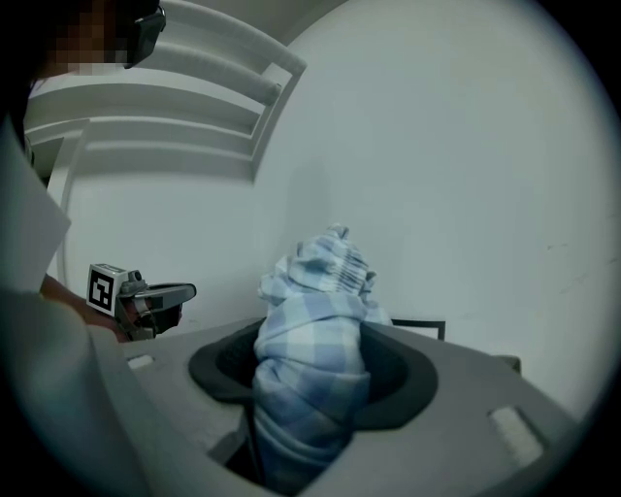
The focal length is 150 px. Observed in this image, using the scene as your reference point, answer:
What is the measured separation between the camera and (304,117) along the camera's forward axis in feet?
1.627

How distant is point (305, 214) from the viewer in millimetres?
534

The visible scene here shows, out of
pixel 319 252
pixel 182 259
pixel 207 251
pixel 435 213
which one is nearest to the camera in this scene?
pixel 319 252

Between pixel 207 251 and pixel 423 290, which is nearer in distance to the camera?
pixel 423 290

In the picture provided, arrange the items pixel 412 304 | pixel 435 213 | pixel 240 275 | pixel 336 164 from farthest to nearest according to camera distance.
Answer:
pixel 240 275 > pixel 336 164 > pixel 412 304 > pixel 435 213

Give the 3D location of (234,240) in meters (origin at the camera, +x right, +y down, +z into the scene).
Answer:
(-0.387, -0.032, 0.688)

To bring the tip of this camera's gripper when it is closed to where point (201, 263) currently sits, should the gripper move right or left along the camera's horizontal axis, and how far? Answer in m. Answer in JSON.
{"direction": "left", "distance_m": 0.479}

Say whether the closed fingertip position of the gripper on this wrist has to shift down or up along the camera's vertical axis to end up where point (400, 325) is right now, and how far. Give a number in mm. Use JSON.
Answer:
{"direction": "down", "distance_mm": 154}

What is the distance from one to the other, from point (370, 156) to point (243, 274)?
0.726 metres

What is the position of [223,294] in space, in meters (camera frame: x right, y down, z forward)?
(-0.410, 0.225, 0.609)

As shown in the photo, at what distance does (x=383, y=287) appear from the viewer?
0.365 m

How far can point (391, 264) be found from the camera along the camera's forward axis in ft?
1.144

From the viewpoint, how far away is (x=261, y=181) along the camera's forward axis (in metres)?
0.732

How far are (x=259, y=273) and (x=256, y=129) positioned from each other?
35.47 inches

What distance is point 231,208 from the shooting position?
69.5 cm

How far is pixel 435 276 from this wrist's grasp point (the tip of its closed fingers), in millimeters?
342

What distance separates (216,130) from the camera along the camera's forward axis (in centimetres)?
64.4

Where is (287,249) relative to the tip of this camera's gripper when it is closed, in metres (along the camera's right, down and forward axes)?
(-0.094, -0.039, 0.513)

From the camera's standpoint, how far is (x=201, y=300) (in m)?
0.532

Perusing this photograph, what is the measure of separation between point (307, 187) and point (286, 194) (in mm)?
119

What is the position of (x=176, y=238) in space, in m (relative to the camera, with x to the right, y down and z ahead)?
(-0.570, -0.035, 0.489)

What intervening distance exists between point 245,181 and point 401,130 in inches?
31.04

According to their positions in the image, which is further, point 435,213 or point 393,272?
point 393,272

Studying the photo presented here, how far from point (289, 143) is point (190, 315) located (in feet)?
2.824

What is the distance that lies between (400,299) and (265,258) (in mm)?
633

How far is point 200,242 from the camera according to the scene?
56.6 centimetres
